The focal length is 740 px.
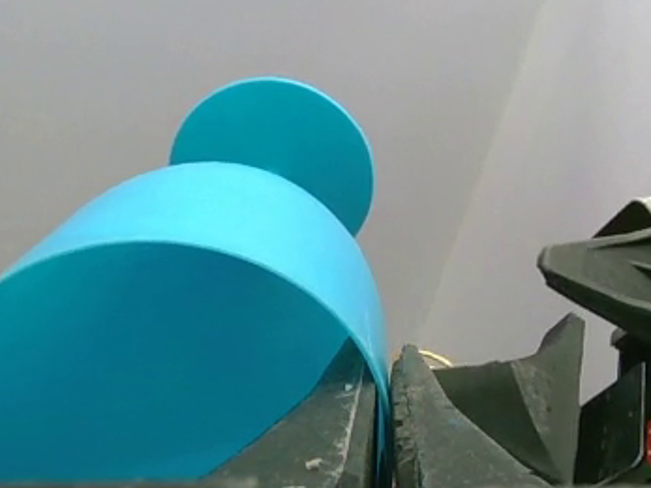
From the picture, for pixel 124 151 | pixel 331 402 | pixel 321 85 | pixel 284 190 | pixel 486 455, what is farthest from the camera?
pixel 321 85

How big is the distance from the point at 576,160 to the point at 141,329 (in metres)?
0.810

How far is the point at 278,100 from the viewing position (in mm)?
257

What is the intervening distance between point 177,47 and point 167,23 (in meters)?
0.024

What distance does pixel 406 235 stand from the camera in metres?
0.998

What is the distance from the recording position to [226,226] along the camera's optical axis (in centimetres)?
12.1

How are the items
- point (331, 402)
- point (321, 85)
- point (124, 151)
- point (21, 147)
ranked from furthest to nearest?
point (321, 85), point (124, 151), point (21, 147), point (331, 402)

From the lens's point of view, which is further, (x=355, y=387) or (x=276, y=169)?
(x=276, y=169)

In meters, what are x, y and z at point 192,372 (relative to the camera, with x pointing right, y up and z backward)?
(-0.028, -0.028, -0.162)

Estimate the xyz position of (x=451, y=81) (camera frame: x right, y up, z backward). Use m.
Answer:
(0.158, 0.202, -0.917)

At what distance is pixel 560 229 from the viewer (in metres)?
0.903

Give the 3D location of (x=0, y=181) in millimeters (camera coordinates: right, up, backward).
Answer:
(-283, 55, -673)

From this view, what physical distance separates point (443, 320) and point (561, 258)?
878 mm

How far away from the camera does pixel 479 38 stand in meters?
0.910

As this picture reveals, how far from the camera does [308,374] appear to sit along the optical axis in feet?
0.540

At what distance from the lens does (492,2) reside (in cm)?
89.6

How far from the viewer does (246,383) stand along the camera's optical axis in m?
0.164

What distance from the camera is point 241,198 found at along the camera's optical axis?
5.45 inches

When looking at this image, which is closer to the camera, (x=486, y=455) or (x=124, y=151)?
(x=486, y=455)

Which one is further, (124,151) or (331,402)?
(124,151)

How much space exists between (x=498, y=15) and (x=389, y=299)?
0.405m

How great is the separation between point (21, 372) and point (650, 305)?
0.168m

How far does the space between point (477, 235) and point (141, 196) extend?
0.918 metres
